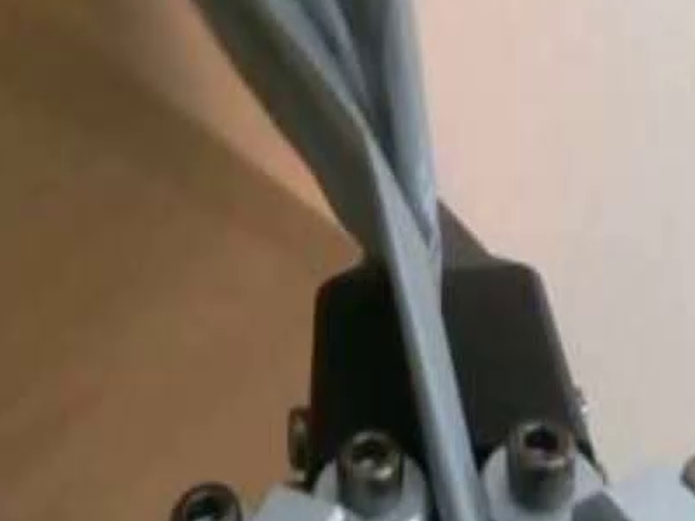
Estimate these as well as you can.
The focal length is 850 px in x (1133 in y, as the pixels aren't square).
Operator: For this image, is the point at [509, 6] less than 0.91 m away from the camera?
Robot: Yes.
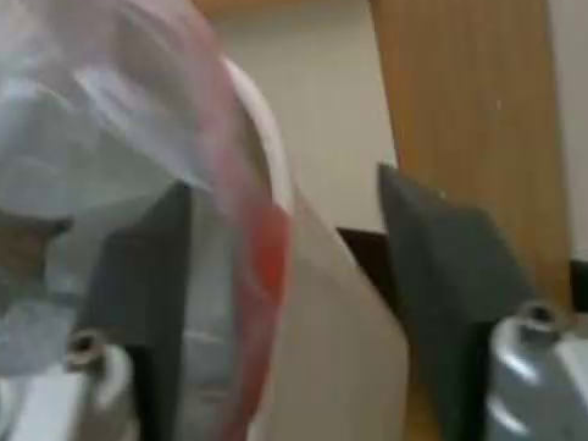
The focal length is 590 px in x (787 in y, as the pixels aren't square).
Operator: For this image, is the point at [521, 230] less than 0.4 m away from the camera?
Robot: No.
